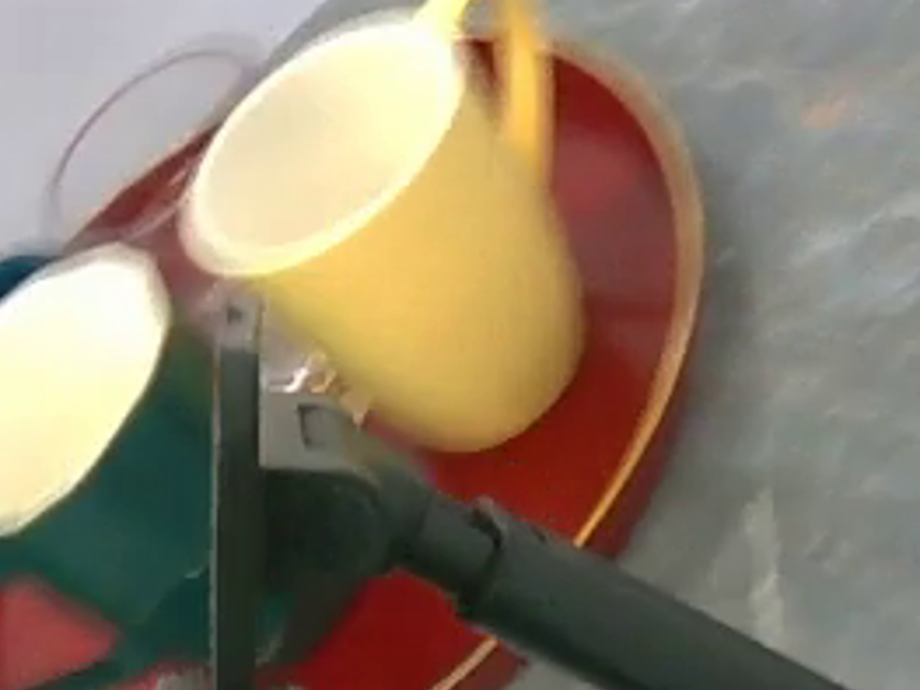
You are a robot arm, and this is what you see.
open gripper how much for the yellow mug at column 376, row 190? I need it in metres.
0.104 metres, roughly.
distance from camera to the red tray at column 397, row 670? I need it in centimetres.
37.7 centimetres, roughly.
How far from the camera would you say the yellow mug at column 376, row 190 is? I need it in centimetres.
Around 34.1 centimetres.
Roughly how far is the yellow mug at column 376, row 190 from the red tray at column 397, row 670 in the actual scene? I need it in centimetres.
12.9 centimetres
